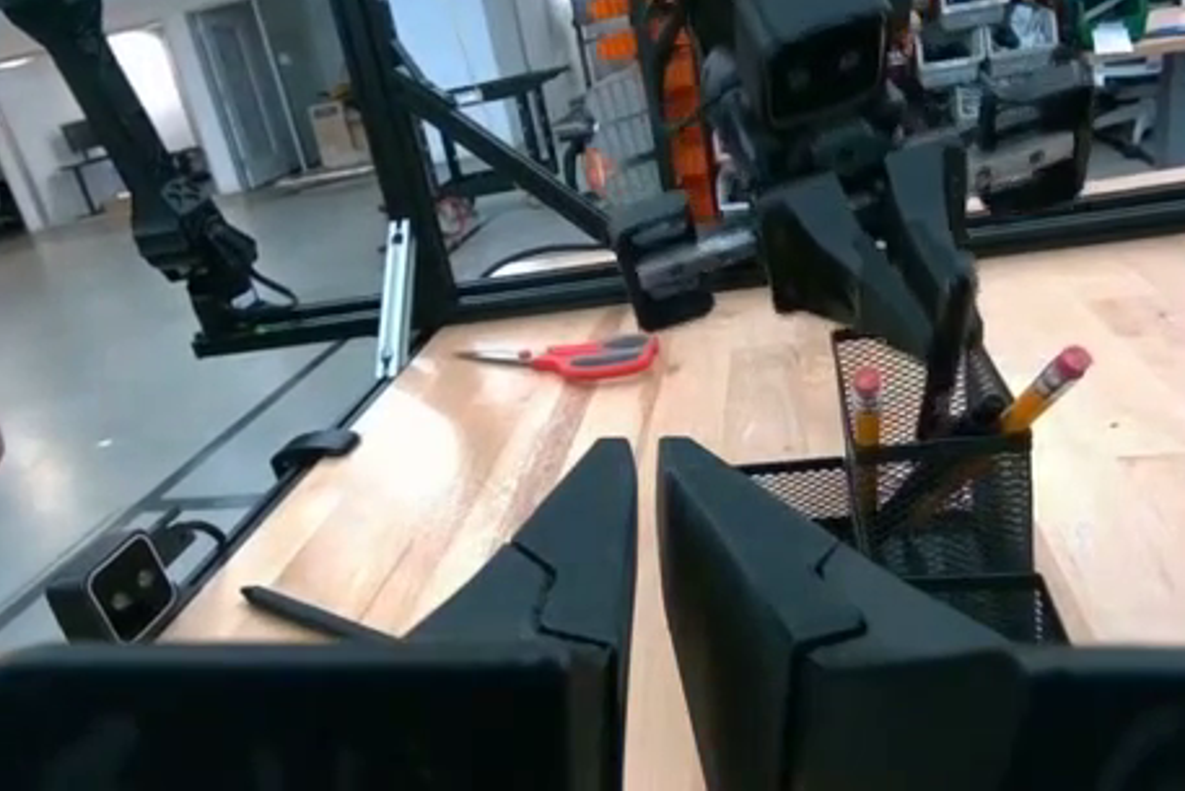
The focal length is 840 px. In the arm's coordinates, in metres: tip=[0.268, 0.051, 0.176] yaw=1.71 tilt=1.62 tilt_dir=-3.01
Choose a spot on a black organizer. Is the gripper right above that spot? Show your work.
Black organizer: at (945, 532)
Spot straight below the gripper: below the image
Offset right in the image ≈ 0.091 m
Offset up in the image ≈ 0.138 m
Image right, in the arm's axes = (cos(yaw), sin(yaw)) = (cos(1.71), sin(1.71)) = (-0.139, 0.990)
Image up, in the arm's axes = (-sin(yaw), cos(yaw)) = (-0.990, -0.139)
Move = offset right · image right + offset up · image up = 0.091 · (-0.139, 0.990) + 0.138 · (-0.990, -0.139) = (-0.149, 0.071) m
Goal = tip + move = (0.268, 0.051) + (-0.149, 0.071) = (0.119, 0.122) m
Length of the move = √((-0.149)² + 0.071²) = 0.165 m
Lined up (within 0.02 m)? 0.165 ≥ 0.02, so no
